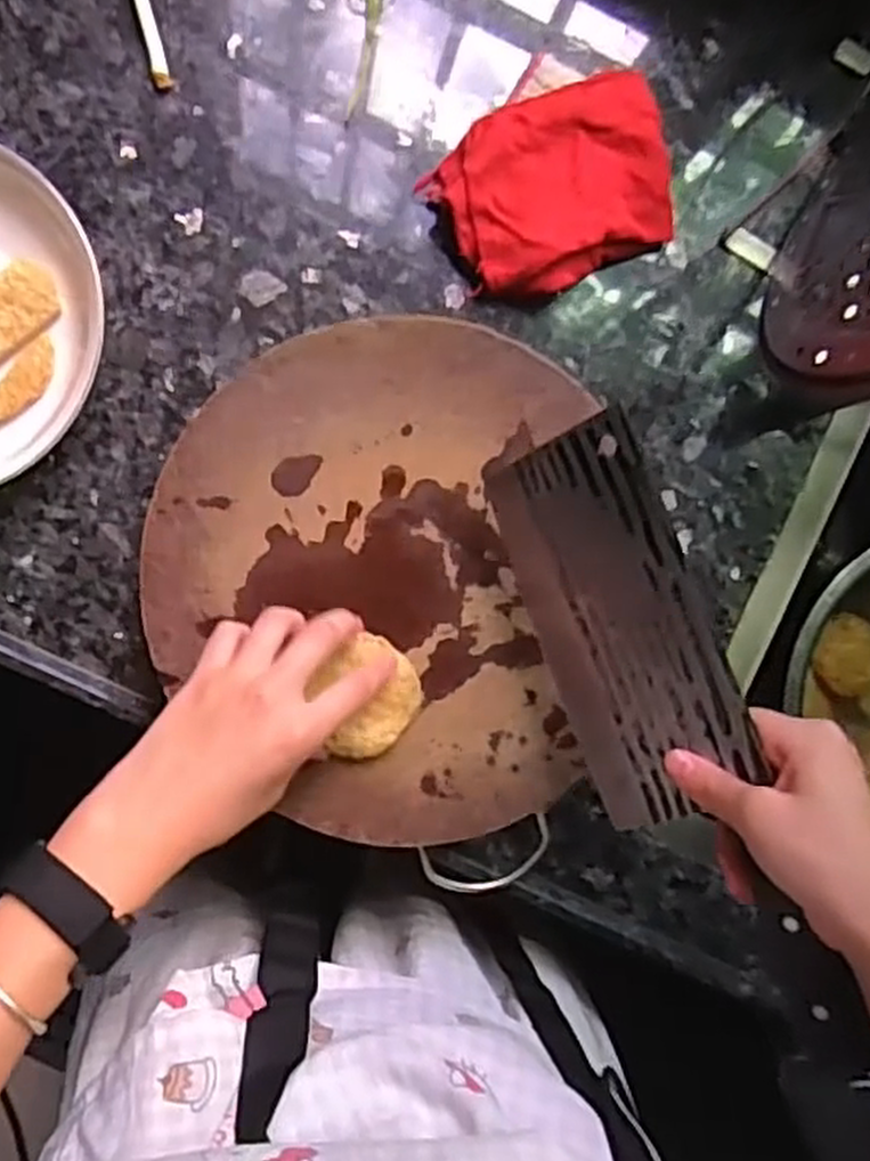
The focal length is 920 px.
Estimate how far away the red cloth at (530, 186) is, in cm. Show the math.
Edges: (419, 196), (651, 90)
True size ~ 14.9 cm
Size in the image = sqrt((651 - 419)**2 + (196 - 90)**2) = 255 px
Distance from the camera = focal length * true size / size in the image = 920 * 14.9 / 255 = 53.8 cm
